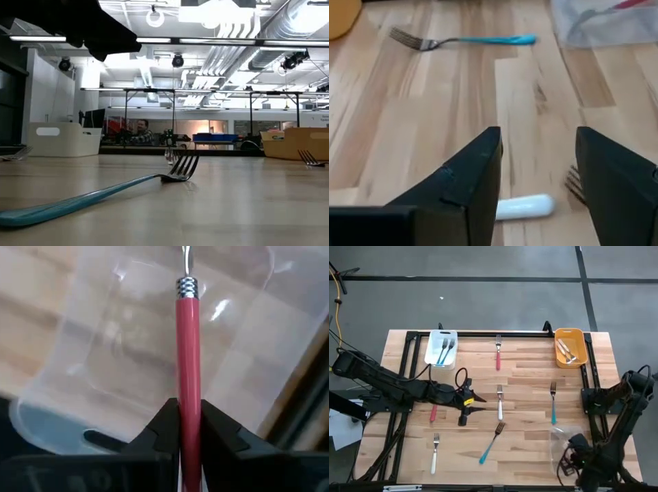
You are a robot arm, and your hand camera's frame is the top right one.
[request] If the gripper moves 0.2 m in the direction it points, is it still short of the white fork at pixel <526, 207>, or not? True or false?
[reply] false
